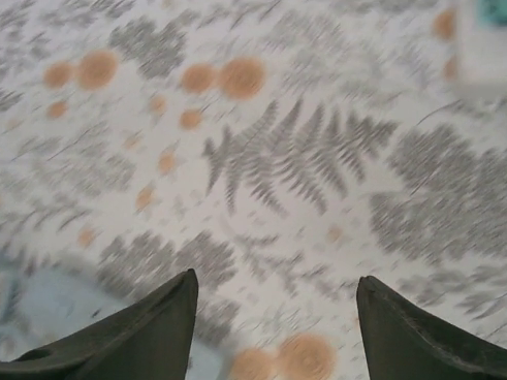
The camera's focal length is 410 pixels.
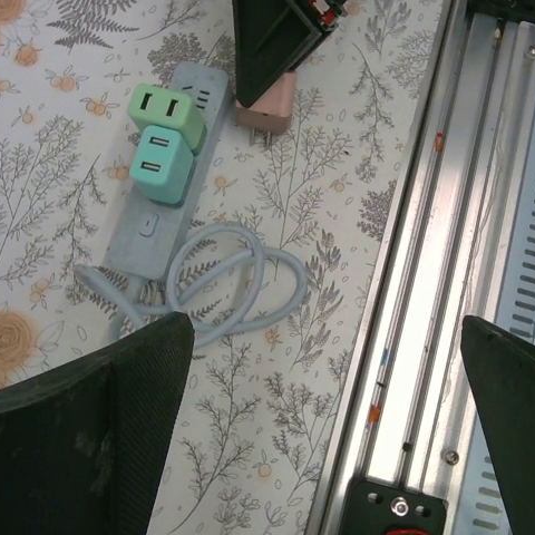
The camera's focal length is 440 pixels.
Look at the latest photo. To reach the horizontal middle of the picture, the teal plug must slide right.
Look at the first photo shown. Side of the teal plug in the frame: right.
